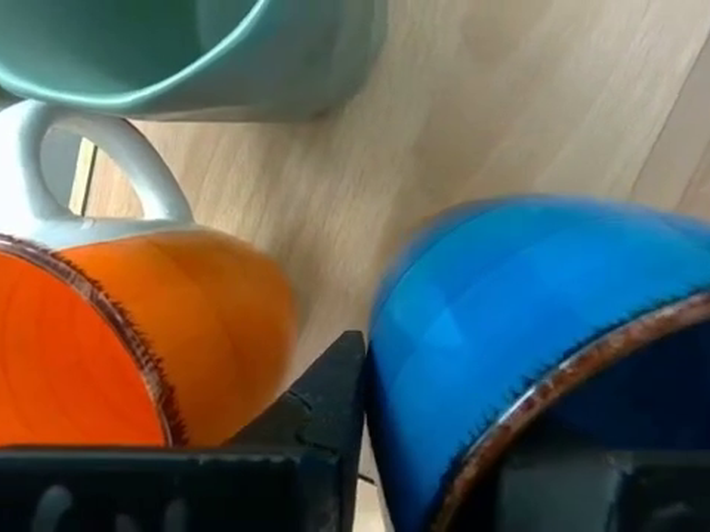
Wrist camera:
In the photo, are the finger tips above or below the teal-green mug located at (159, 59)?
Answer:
below
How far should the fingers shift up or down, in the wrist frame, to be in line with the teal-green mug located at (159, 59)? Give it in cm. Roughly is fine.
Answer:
7 centimeters up
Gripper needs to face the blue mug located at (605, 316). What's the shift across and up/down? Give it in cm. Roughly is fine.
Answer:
2 centimeters to the right; 3 centimeters up
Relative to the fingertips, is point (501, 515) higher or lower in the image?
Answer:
lower
